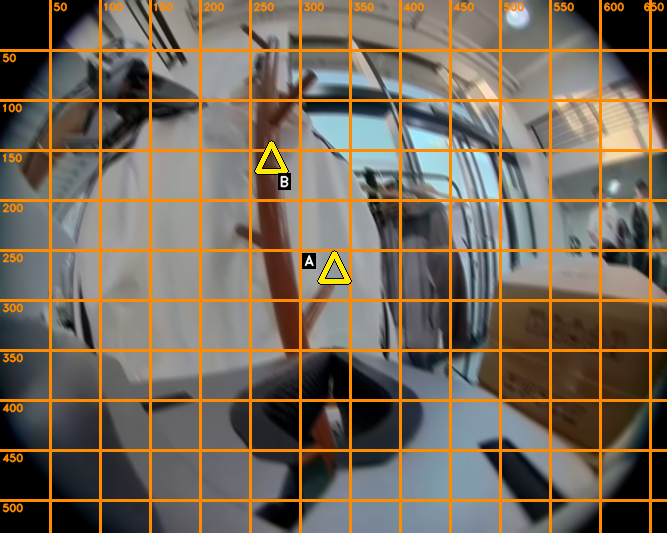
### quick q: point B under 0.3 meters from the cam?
Yes.

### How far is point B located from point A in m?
~0.189 meters.

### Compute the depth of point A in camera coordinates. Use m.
~0.272 meters.

